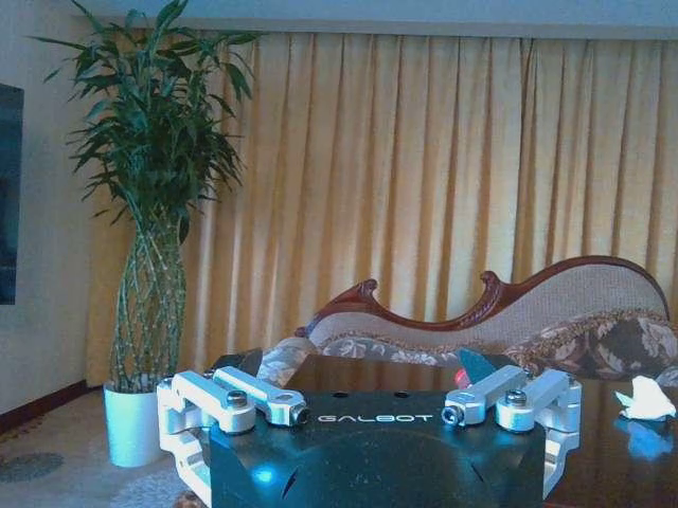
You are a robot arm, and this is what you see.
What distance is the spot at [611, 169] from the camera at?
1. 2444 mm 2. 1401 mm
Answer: 1
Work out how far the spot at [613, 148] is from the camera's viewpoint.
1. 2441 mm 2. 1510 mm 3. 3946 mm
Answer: 1
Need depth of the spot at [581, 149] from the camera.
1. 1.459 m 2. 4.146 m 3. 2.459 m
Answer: 3
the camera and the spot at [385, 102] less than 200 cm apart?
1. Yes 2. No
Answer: 2
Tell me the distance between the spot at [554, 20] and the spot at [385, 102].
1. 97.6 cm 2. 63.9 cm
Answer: 1
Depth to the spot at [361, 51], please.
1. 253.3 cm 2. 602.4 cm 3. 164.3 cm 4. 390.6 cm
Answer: 1
